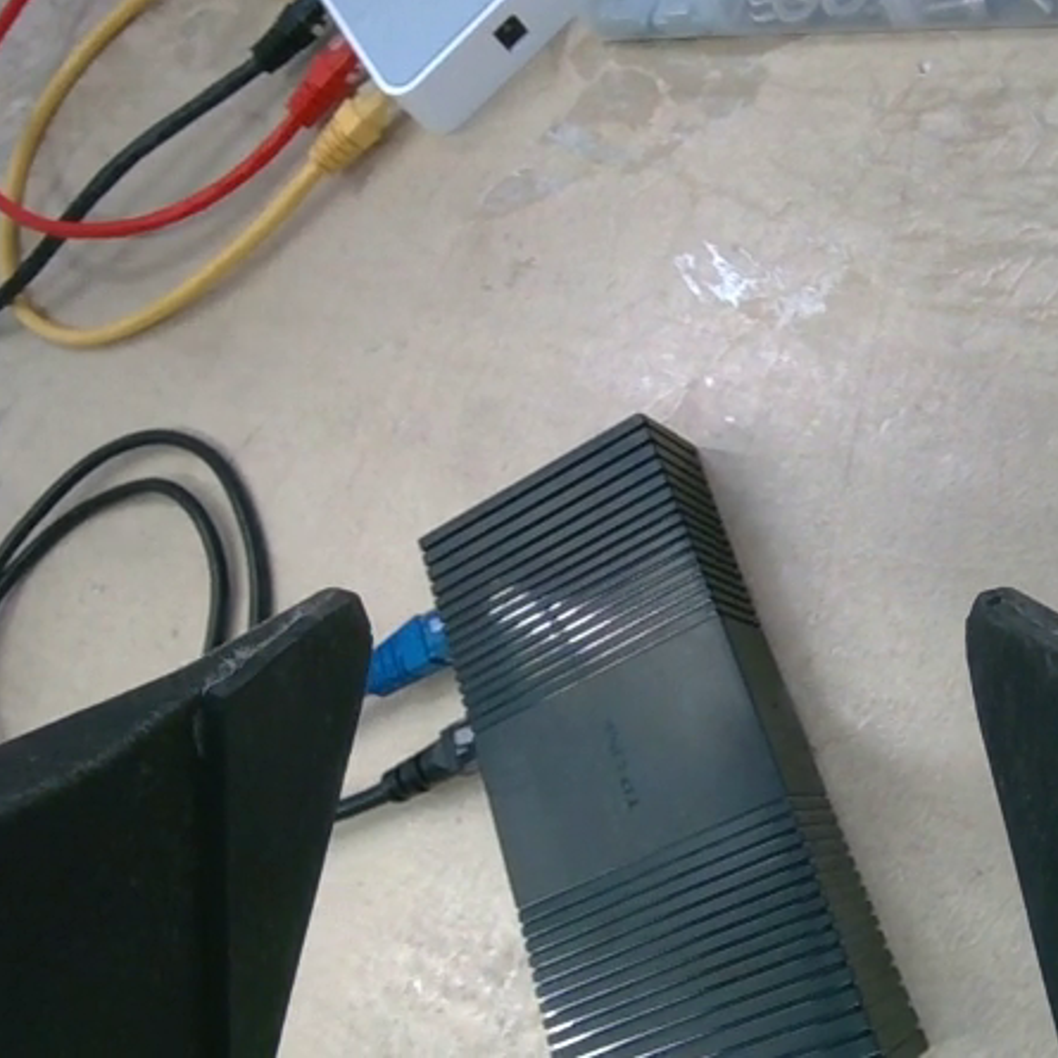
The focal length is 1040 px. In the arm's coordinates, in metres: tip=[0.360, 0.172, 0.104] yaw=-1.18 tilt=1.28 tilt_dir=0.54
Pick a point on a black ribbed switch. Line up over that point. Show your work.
Black ribbed switch: pixel (704, 937)
Where the gripper would land: (845, 775)
Offset right in the picture ≈ -0.023 m
Offset up in the picture ≈ -0.032 m
Picture right, in the arm's axes = (cos(yaw), sin(yaw)) = (cos(-1.18), sin(-1.18)) = (0.381, -0.925)
Picture up, in the arm's axes = (-sin(yaw), cos(yaw)) = (0.925, 0.381)
Move = offset right × picture right + offset up × picture up = -0.023 × (0.381, -0.925) + (-0.032) × (0.925, 0.381) = (-0.038, 0.009) m
New position = tip + move = (0.360, 0.172) + (-0.038, 0.009) = (0.322, 0.181) m
Distance to move = √((-0.038)² + 0.009²) = 0.039 m
Lined up already (within 0.02 m)? 0.039 ≥ 0.02, so no
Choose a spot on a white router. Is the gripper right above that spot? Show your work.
White router: pixel (438, 5)
Where the gripper would land: (845, 775)
Offset right in the picture ≈ -0.094 m
Offset up in the picture ≈ 0.225 m
Picture right, in the arm's axes = (cos(yaw), sin(yaw)) = (cos(-1.18), sin(-1.18)) = (0.381, -0.925)
Picture up, in the arm's axes = (-sin(yaw), cos(yaw)) = (0.925, 0.381)
Move = offset right × picture right + offset up × picture up = -0.094 × (0.381, -0.925) + 0.225 × (0.925, 0.381) = (0.172, 0.173) m
New position = tip + move = (0.360, 0.172) + (0.172, 0.173) = (0.532, 0.345) m
Distance to move = √(0.172² + 0.173²) = 0.244 m
Lined up (within 0.02 m)? 0.244 ≥ 0.02, so no
